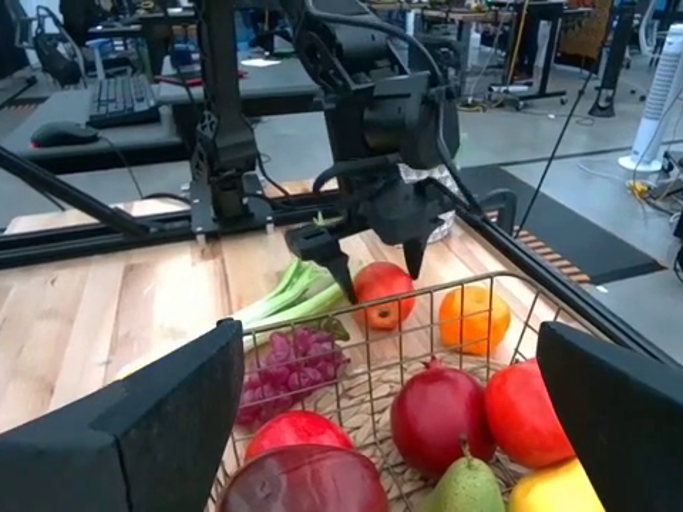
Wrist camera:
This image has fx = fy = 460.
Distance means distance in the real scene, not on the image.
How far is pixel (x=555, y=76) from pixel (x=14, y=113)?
About 5.54 m, straight-line.
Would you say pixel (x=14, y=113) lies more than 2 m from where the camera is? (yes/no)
Yes.
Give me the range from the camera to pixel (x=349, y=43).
Pixel (x=349, y=43) sits about 0.40 m away.
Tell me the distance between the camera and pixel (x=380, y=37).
Its depth is about 0.42 m.
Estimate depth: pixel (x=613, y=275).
Roughly 2.06 m from the viewpoint.
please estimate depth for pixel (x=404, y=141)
Its depth is about 0.38 m.
